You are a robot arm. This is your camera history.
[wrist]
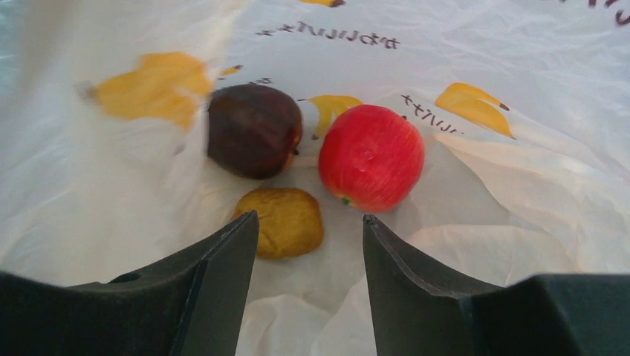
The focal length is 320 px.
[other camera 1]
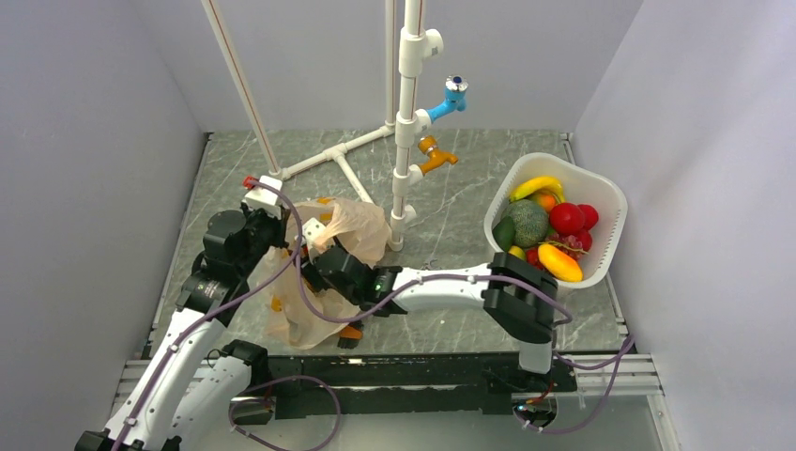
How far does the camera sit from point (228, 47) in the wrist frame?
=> 317 mm
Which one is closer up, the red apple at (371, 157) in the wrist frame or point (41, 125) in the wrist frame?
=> the red apple at (371, 157) in the wrist frame
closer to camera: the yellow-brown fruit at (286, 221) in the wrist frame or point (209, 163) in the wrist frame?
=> the yellow-brown fruit at (286, 221) in the wrist frame
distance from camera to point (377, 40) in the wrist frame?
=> 334 mm
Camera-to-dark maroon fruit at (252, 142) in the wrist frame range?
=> 223 mm
